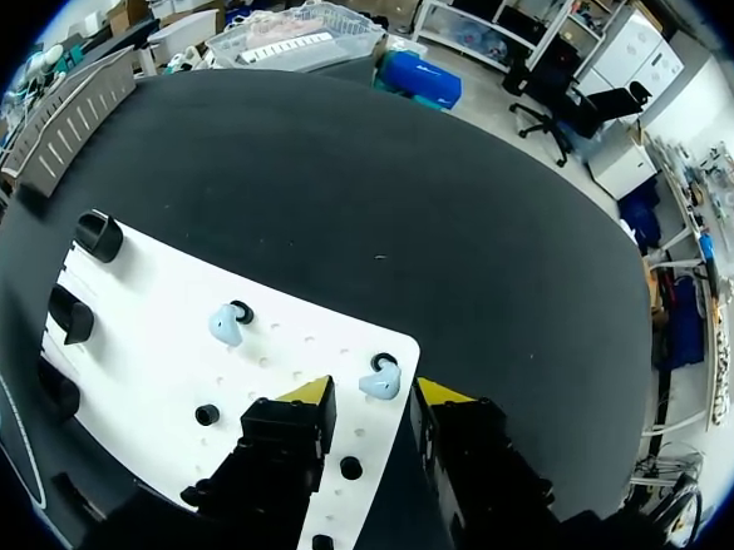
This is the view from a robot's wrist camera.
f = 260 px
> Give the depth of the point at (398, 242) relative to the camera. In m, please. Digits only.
0.175
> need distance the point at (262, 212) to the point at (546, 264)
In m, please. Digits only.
0.232
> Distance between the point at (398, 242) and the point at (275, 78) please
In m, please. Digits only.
0.243
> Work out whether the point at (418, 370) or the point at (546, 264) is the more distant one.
point at (546, 264)
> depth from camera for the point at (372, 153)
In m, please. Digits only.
0.199
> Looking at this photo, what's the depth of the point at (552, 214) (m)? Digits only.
0.219
